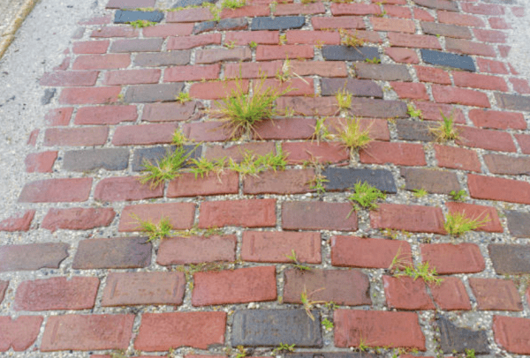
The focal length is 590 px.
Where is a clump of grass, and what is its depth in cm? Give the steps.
Location: (248, 107)
Edge pixels: (223, 120), (288, 87)
Size in pixels = √((288 − 223)² + (120 − 87)²) = 73 px
Real size ≈ 21.0 cm
Depth = focal length × real size / size in pixels = 590 × 21.0 / 73 = 169.7 cm
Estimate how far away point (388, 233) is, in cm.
149.4
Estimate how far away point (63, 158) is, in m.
1.668
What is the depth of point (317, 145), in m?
1.661
